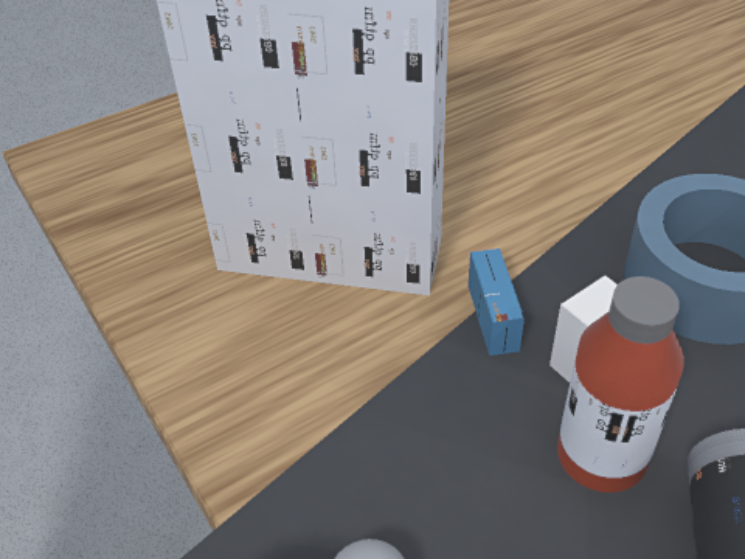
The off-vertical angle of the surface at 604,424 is 0°.
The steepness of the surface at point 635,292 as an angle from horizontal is 0°.
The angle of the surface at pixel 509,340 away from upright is 0°.
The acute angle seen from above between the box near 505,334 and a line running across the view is 82°.
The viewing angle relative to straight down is 44°.
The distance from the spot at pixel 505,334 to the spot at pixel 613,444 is 109 mm.
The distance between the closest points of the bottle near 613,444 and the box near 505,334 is 57 mm.
